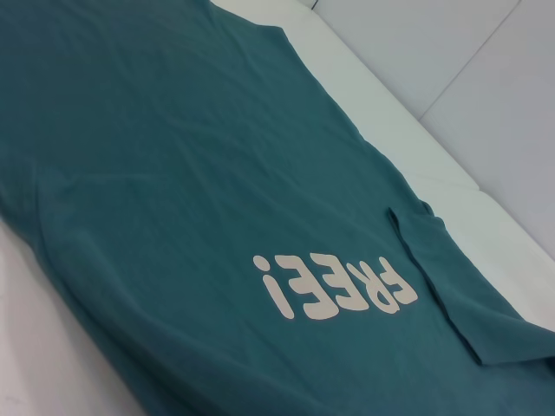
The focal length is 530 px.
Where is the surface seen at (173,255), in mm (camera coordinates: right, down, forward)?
(-57, 25, 304)

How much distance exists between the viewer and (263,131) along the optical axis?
1.696 ft

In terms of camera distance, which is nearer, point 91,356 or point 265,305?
point 91,356

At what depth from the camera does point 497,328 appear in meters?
0.48

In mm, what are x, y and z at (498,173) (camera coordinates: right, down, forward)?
(381, -64, 896)

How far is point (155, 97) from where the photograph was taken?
0.44 m

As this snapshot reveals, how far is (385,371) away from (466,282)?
0.723 ft

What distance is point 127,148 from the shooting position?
35.7 cm

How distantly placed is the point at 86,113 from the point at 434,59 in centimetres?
79.3

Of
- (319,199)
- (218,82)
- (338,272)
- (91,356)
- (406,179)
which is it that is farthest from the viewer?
(406,179)

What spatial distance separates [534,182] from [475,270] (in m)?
0.39

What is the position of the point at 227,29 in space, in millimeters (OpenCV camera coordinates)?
(-57, -237, 689)

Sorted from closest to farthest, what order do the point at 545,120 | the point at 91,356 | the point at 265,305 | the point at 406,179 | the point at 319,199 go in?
1. the point at 91,356
2. the point at 265,305
3. the point at 319,199
4. the point at 406,179
5. the point at 545,120

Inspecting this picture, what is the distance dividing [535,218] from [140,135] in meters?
0.70

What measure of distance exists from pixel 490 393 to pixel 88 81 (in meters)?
0.38

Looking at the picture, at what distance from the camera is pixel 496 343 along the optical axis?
0.46 metres

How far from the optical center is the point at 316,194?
0.48 metres

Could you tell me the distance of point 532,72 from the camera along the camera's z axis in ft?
2.85

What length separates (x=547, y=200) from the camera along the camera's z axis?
2.754 ft

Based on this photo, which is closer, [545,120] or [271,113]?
[271,113]

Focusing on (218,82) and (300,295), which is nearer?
(300,295)

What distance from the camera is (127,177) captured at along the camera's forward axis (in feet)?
1.09

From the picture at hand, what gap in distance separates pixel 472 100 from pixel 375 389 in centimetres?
74.5
